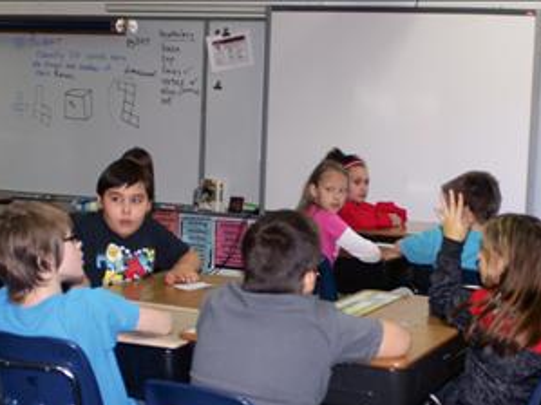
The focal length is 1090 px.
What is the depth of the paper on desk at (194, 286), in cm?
337.3
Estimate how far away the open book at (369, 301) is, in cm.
315.3
